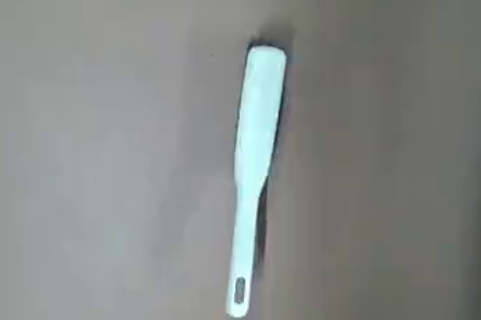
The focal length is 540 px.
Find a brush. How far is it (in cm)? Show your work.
Pixel: (265, 61)
Edge pixels: (230, 315), (268, 47)
Size in pixels = √((268 - 230)² + (315 - 47)²) = 271 px
Real size ≈ 27.2 cm
Depth = focal length · real size / size in pixels = 540 · 27.2 / 271 = 54.2 cm
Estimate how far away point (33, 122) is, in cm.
59.0
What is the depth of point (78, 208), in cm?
61.3
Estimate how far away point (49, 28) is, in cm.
56.7
